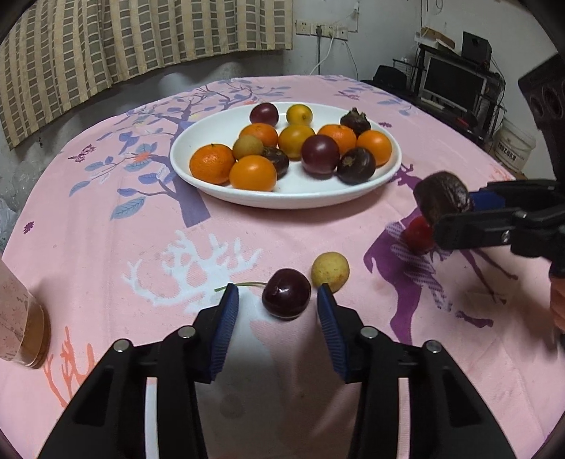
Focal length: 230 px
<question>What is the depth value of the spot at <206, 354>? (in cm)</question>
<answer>roughly 6.5 centimetres</answer>
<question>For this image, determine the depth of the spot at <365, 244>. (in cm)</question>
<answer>roughly 16.7 centimetres</answer>
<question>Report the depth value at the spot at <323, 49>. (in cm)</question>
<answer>roughly 92.0 centimetres</answer>
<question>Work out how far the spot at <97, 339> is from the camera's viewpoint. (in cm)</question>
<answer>roughly 10.2 centimetres</answer>
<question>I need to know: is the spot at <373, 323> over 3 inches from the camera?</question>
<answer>yes</answer>
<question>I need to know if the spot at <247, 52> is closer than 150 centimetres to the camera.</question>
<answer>yes</answer>
